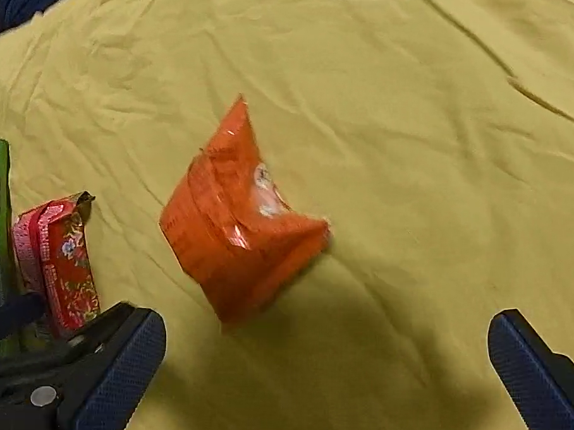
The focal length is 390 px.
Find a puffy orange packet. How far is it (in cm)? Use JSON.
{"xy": [243, 228], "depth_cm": 16.2}
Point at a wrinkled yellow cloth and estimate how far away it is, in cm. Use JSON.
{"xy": [390, 38], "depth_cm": 19.4}
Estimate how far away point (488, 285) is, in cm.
17.7
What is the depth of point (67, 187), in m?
0.227
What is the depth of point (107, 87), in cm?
22.6
